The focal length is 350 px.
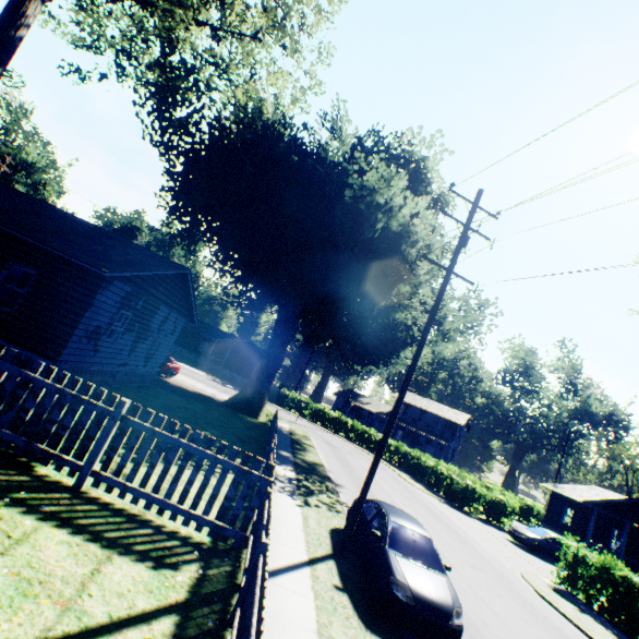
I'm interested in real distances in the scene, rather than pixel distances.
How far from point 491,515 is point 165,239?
68140 mm

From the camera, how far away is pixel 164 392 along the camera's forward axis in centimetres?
2107

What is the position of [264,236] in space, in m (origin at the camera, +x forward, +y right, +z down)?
(20.13, -3.17, -4.83)

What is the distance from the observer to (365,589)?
8.04m

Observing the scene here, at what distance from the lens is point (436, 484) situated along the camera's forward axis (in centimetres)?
3101

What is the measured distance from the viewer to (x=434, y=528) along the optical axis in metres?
17.4

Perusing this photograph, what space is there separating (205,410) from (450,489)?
70.7 feet

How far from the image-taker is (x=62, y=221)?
14978mm

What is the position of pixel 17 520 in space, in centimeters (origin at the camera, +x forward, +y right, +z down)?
(561, -483, 322)

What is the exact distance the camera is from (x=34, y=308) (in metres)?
11.9

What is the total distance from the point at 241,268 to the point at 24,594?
20565mm

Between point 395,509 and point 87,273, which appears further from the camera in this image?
point 87,273

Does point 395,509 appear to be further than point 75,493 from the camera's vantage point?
Yes

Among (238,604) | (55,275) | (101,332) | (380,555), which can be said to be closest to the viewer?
(238,604)

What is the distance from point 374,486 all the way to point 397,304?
11988 mm

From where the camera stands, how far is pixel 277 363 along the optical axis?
27718 mm

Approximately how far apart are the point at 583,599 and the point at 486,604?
1039cm

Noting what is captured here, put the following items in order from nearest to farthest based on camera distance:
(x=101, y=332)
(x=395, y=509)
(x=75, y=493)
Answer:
(x=75, y=493), (x=395, y=509), (x=101, y=332)

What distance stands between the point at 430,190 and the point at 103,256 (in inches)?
1021

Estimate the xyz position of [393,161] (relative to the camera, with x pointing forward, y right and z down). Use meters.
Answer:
(30.17, 6.38, -13.67)

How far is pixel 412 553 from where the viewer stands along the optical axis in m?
8.45

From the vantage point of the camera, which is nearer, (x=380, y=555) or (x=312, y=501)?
(x=380, y=555)

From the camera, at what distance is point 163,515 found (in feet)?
24.2
